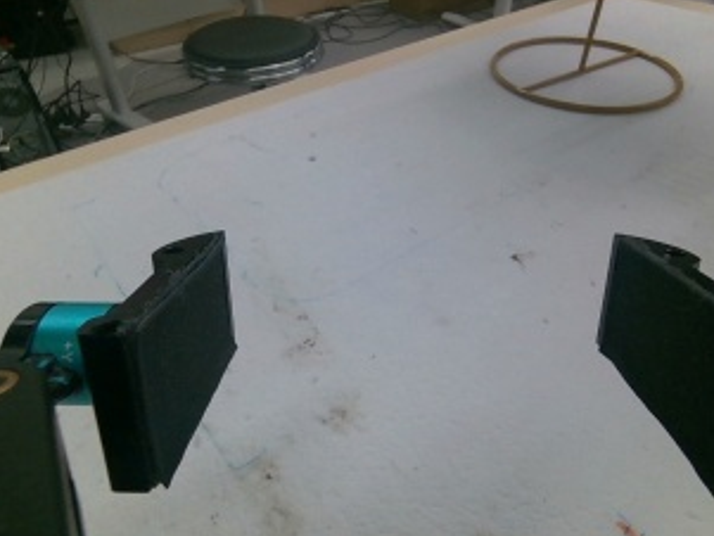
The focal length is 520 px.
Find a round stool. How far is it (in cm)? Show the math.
Pixel: (252, 48)
Endpoints: (183, 50), (321, 50)
Apparent span = 321 - 183 = 138 px
True span ≈ 30.6 cm
Depth = focal length * true span / apparent span = 520 * 30.6 / 138 = 115.3 cm
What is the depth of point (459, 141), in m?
0.367
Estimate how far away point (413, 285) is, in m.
0.259
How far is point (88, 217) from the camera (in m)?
0.309
